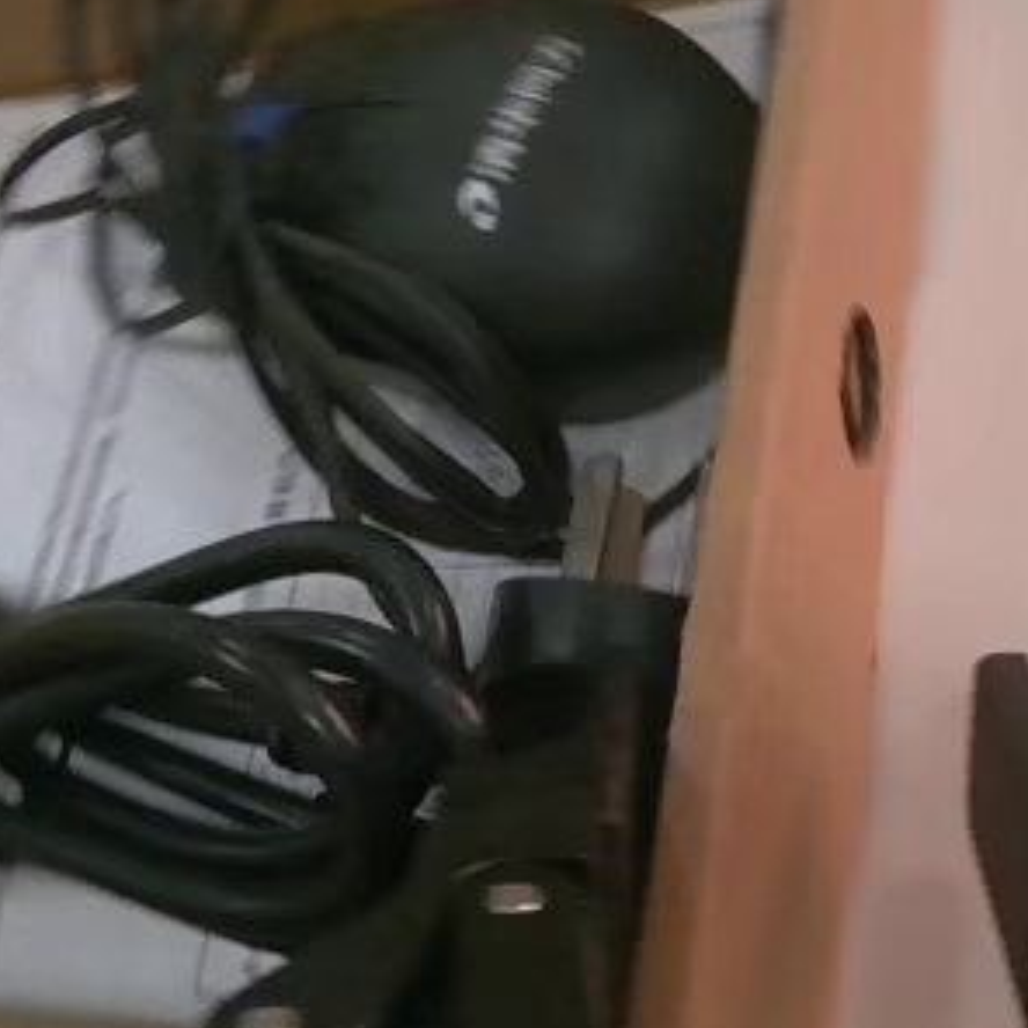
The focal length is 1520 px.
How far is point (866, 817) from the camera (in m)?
0.187
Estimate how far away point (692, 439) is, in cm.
20.9
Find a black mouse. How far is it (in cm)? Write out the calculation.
Pixel: (505, 140)
Endpoints: (439, 285), (636, 8)
Apparent span = √((636 − 439)² + (285 − 8)²) = 340 px
Actual span ≈ 4.6 cm
Distance = focal length × actual span ÷ apparent span = 1520 × 4.6 ÷ 340 = 20.6 cm
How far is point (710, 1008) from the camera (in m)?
0.141
